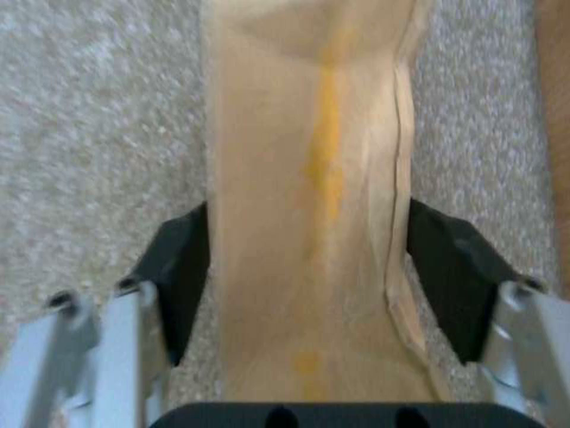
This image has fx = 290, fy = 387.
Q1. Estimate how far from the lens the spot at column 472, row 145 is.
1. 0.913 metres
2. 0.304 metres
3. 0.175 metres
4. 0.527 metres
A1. 3.

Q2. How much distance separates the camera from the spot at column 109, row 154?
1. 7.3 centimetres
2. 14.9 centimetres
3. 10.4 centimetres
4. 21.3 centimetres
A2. 2.

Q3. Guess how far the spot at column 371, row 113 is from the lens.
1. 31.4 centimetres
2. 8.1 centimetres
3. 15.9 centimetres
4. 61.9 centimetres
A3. 3.

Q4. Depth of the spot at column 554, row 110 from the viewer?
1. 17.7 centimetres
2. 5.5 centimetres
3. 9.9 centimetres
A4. 1.

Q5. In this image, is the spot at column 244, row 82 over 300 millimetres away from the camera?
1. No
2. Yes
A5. 1.

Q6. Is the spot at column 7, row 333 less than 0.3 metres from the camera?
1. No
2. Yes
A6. 2.

